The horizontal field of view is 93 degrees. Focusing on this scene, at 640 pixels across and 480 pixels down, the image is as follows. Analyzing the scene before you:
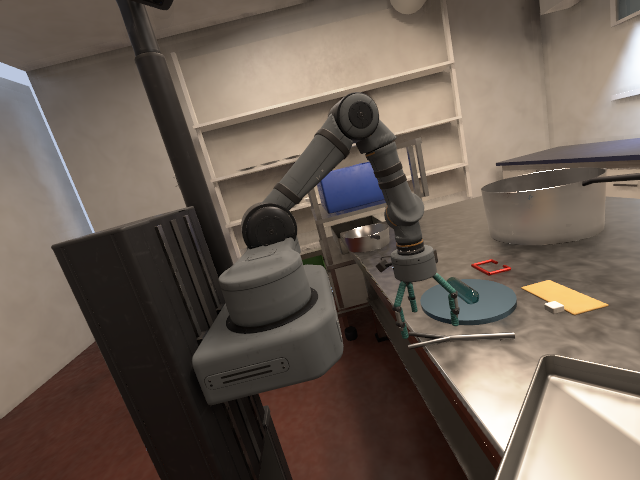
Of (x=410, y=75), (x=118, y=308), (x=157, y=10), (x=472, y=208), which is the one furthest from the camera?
(x=410, y=75)

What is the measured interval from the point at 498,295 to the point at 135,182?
13.445 ft

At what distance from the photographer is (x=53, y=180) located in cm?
378.6

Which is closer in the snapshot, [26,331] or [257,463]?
[257,463]

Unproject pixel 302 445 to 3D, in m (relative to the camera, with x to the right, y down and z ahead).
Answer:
(-0.092, 1.076, 1.589)

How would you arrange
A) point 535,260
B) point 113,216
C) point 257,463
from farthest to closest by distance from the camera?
point 113,216
point 535,260
point 257,463

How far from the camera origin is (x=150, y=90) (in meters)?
0.551

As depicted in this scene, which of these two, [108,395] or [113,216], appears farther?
[113,216]

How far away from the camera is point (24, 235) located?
3.216m

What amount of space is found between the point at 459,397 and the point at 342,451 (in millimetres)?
1176

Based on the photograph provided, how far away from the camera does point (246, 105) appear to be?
11.874ft

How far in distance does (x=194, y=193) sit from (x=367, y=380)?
174.9 cm

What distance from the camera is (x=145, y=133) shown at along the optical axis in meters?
3.639

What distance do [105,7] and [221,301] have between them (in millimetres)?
3531

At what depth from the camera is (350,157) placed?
383.6 centimetres

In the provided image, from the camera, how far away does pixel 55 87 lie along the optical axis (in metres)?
3.467

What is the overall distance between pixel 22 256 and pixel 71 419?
186.7 centimetres

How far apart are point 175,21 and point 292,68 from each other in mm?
1288

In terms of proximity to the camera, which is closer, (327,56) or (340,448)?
(340,448)

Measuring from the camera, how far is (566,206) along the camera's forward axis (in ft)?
3.580

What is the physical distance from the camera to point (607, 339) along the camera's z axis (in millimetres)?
638

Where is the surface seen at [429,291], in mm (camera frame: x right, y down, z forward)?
(362, 170, 1003)

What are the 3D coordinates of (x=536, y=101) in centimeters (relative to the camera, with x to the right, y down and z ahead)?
(278.2, -177.9, 390.1)
